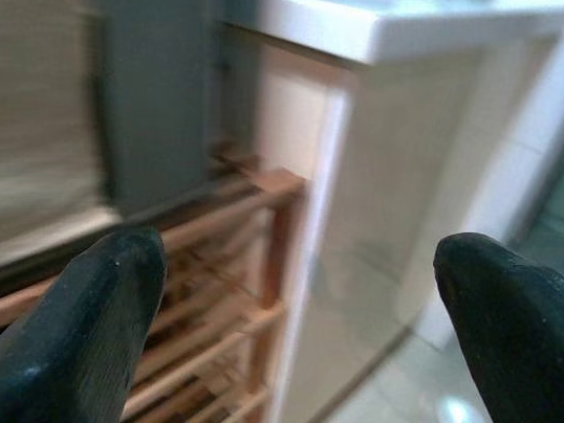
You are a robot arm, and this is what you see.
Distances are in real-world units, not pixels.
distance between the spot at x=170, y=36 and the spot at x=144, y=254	22.4cm
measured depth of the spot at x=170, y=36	26.8cm
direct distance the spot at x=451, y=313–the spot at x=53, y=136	23.3cm
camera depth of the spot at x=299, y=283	51.3cm
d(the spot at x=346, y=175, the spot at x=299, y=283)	14.9cm
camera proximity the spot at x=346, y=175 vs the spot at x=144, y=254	the spot at x=144, y=254
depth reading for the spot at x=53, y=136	24.2cm
